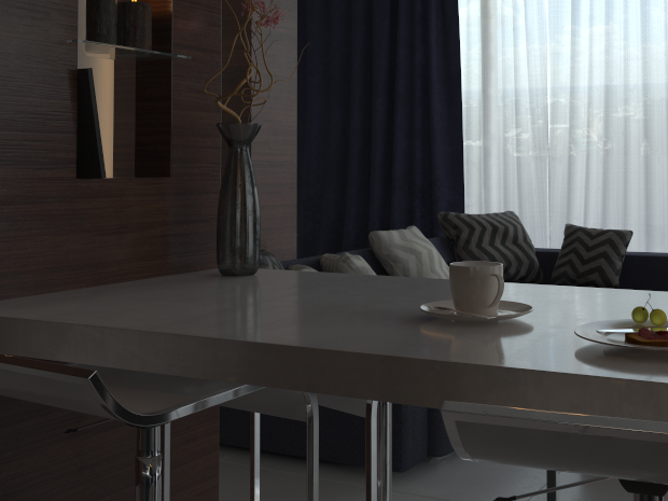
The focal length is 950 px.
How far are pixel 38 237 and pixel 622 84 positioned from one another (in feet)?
15.8

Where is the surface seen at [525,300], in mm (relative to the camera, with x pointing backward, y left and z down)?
(-1722, -346, 90)

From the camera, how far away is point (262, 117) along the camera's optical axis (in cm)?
546

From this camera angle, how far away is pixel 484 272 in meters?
1.48

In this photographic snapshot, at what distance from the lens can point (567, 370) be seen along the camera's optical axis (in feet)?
3.72

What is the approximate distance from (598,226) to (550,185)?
1.36 feet

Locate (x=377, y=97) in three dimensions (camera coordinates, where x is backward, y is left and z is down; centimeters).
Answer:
(-673, -31, -109)

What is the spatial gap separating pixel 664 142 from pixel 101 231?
15.2ft

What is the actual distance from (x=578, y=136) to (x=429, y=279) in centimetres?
435

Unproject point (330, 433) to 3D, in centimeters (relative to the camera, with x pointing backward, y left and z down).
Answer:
(-326, 1, 60)

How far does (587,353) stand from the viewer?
1.22m

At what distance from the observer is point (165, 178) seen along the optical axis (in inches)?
85.0

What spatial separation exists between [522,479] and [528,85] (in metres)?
3.67

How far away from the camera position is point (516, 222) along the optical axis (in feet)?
18.4

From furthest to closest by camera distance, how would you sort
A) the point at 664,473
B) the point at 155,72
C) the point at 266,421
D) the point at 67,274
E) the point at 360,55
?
the point at 360,55 > the point at 266,421 > the point at 155,72 > the point at 67,274 > the point at 664,473

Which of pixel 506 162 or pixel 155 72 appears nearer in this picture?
pixel 155 72

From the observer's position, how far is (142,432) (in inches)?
62.5

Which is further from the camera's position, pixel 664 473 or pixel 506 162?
pixel 506 162

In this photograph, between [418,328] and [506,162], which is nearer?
[418,328]

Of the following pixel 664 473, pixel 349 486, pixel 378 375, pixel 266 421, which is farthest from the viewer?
pixel 266 421

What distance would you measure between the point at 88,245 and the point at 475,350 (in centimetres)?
100

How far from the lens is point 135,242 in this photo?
6.87 feet

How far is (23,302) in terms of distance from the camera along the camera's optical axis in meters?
1.79
